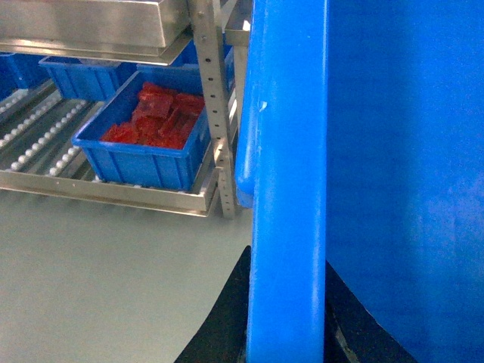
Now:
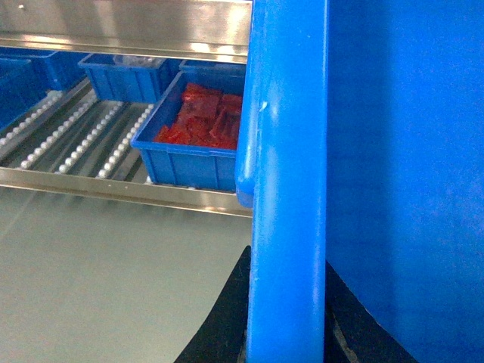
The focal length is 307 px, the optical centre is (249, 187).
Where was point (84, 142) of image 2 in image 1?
[40, 140]
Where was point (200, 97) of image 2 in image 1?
[156, 97]
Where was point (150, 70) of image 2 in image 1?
[109, 70]
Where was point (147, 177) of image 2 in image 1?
[95, 175]
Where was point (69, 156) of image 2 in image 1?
[24, 154]
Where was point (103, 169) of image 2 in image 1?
[55, 166]
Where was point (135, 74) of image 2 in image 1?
[95, 73]
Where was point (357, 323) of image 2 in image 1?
on the gripper
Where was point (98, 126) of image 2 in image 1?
[58, 124]
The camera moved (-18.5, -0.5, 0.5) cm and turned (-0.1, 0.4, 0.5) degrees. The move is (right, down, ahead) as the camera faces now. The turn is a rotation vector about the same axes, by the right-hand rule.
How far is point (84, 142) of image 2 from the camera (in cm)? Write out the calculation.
Same point in image 1: (40, 140)
Lens distortion: small
Without the rotation = (40, 140) rotated by (0.1, -0.4, -0.5) degrees = (36, 141)
Disparity in x = 36 - 84 = -48 px
Pixels from centre = 36 - 249 = -213 px
Depth = (focal length × move right - pixels from centre × move ahead) / disparity = (307 × (-18.5) - (-213) × 0.5) / (-48) = (-5679.5 - (-106.5)) / (-48) = -5573 / (-48) = 116.1 cm
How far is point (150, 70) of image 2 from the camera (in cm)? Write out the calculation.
Same point in image 1: (109, 70)
Lens distortion: small
Without the rotation = (109, 70) rotated by (0.1, -0.4, -0.5) degrees = (105, 70)
Disparity in x = 105 - 150 = -45 px
Pixels from centre = 105 - 249 = -144 px
Depth = (focal length × move right - pixels from centre × move ahead) / disparity = (307 × (-18.5) - (-144) × 0.5) / (-45) = (-5679.5 - (-72)) / (-45) = -5607.5 / (-45) = 124.6 cm
